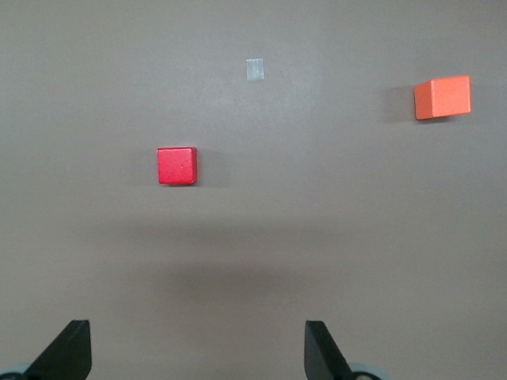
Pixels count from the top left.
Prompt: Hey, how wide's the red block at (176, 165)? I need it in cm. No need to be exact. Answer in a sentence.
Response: Width-wise, the red block at (176, 165) comes in at 6 centimetres.

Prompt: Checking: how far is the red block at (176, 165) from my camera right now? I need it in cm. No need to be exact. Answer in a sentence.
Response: The camera sees the red block at (176, 165) at a depth of 51 centimetres.

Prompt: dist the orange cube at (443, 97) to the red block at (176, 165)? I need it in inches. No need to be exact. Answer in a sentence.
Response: The orange cube at (443, 97) and the red block at (176, 165) are 14 inches apart.

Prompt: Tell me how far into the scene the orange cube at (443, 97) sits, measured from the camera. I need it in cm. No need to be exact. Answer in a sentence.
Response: The orange cube at (443, 97) has a depth from the camera of 47 centimetres.

